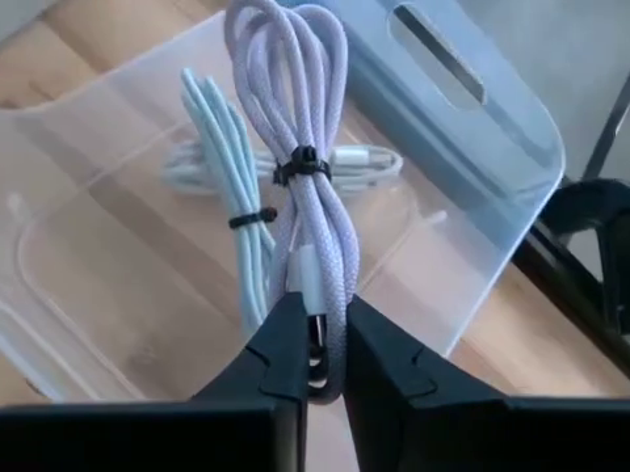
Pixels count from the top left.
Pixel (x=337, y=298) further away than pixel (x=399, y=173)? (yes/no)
No.
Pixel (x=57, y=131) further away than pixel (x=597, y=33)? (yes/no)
No.
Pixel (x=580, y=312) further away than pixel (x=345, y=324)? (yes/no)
Yes.
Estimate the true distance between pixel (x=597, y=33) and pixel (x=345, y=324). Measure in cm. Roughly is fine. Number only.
279
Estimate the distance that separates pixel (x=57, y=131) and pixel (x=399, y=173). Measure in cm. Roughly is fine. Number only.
18
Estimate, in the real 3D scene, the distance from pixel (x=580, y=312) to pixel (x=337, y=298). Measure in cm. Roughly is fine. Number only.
25
